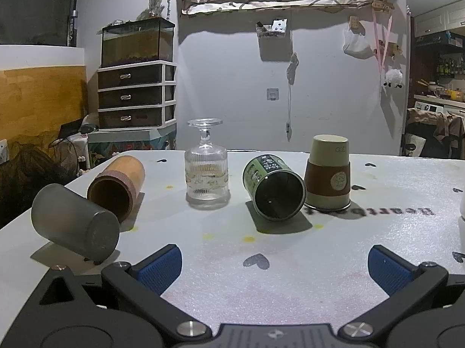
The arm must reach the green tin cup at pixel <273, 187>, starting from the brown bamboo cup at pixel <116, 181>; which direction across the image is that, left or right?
right
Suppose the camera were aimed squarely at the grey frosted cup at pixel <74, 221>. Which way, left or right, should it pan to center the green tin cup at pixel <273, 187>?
right
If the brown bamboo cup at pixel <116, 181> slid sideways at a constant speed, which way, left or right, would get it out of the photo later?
right
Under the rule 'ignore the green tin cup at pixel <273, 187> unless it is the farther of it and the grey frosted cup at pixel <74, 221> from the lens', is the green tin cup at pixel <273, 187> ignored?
no
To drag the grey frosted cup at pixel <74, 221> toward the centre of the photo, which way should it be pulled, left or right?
right
